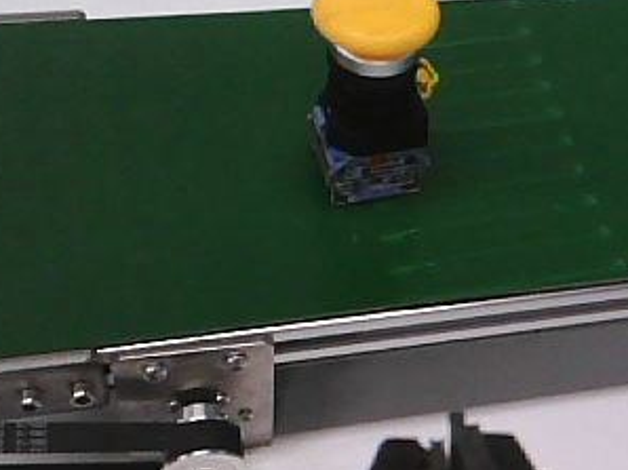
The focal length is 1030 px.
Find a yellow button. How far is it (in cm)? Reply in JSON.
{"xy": [371, 9], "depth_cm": 30.5}
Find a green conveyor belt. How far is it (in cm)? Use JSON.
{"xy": [72, 186], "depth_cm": 34.8}
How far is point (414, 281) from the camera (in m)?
0.339
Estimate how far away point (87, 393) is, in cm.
31.3
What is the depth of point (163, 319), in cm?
32.0
